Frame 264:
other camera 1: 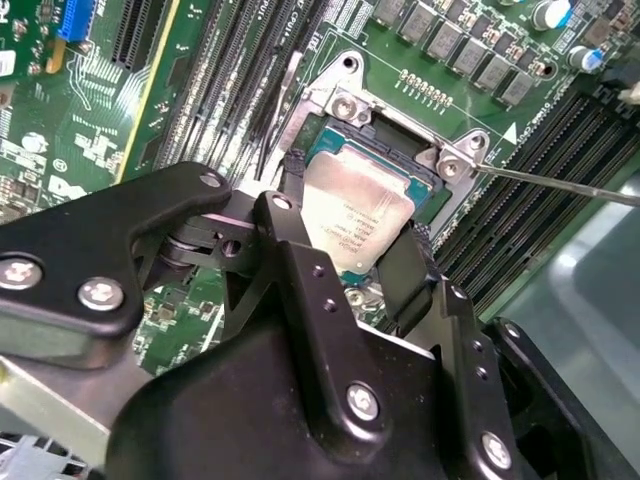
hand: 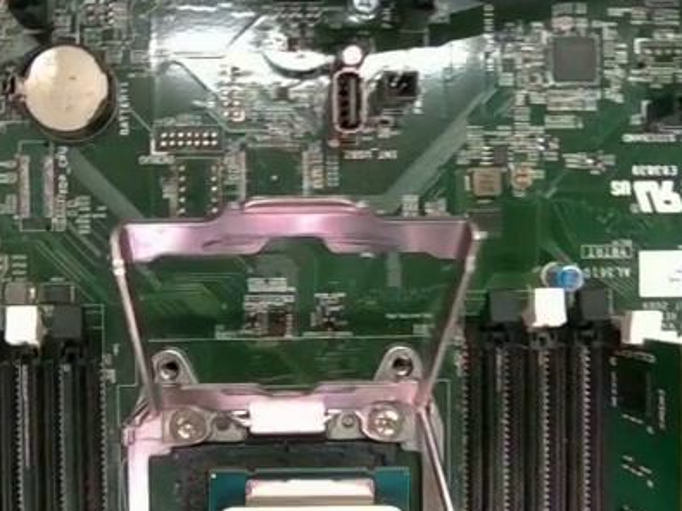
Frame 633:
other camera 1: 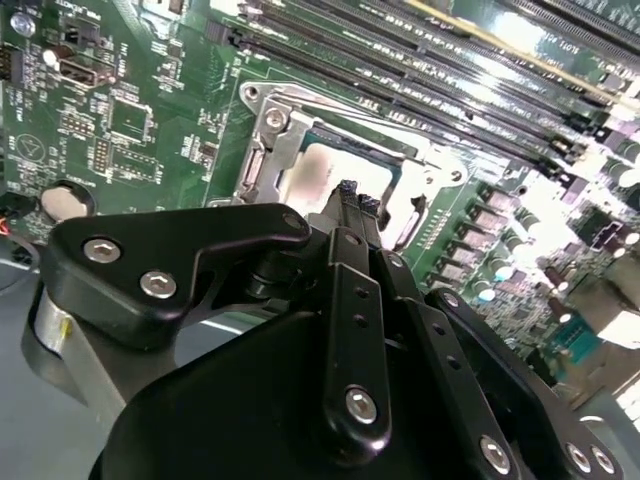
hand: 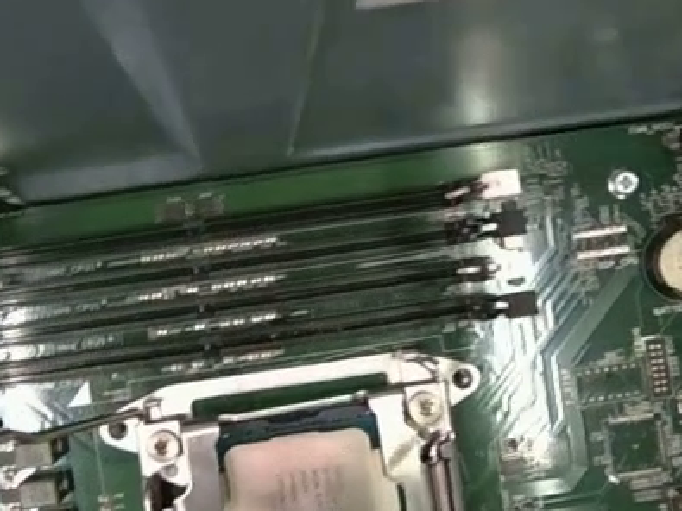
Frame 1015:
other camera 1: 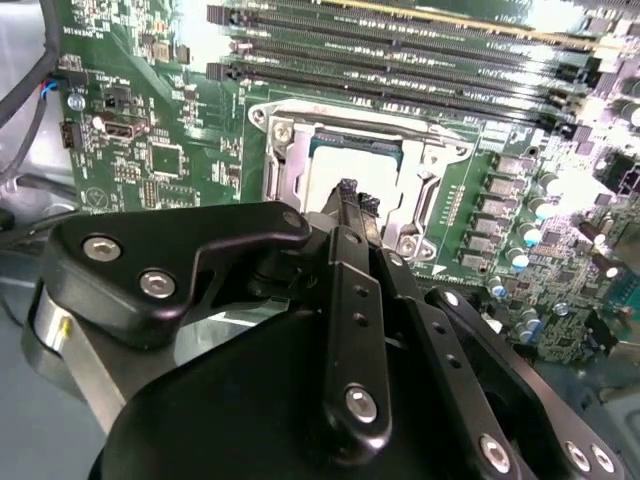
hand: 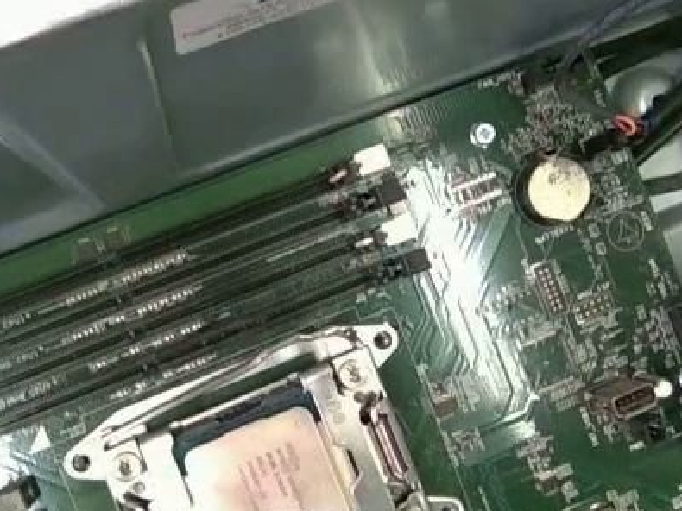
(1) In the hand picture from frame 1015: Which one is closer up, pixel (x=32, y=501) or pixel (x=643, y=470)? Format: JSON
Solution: {"answer": "pixel (x=32, y=501)"}
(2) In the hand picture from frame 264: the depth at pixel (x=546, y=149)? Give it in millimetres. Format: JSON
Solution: {"answer_mm": 174}
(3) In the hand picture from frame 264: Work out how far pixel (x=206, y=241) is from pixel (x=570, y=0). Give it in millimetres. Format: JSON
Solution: {"answer_mm": 117}
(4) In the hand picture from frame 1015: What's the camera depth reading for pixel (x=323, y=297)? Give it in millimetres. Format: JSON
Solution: {"answer_mm": 201}
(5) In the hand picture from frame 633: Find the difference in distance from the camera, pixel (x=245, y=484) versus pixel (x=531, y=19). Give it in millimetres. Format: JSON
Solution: {"answer_mm": 71}
